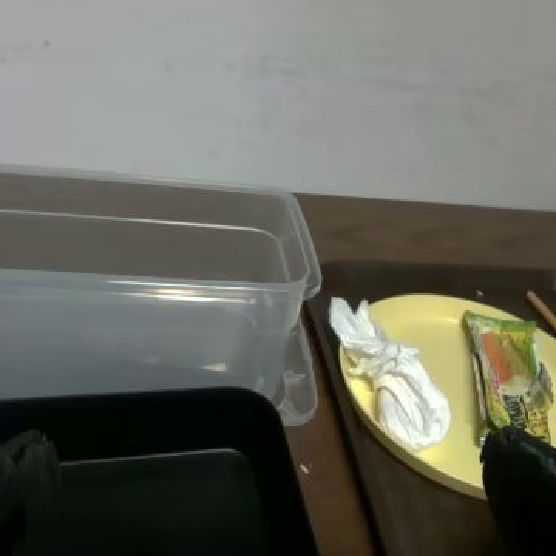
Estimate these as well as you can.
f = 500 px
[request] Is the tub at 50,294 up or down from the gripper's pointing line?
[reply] down
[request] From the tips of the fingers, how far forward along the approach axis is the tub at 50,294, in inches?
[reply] 5.7 in
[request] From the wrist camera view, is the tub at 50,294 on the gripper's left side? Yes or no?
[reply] yes
